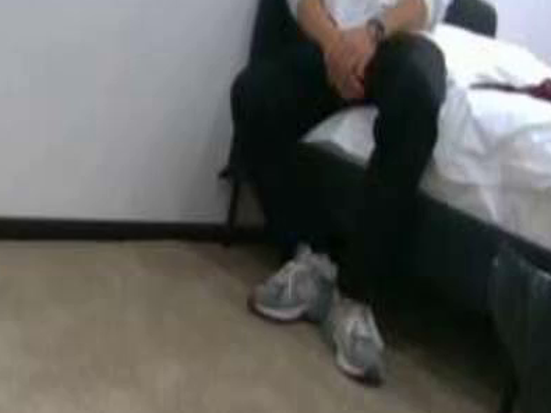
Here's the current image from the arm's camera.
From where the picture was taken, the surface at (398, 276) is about 1911 mm away.
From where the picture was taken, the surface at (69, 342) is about 1346 mm away.
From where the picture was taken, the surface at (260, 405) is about 1378 mm away.
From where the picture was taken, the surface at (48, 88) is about 1750 mm away.
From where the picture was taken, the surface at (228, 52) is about 2208 mm away.
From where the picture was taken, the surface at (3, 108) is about 1665 mm away.
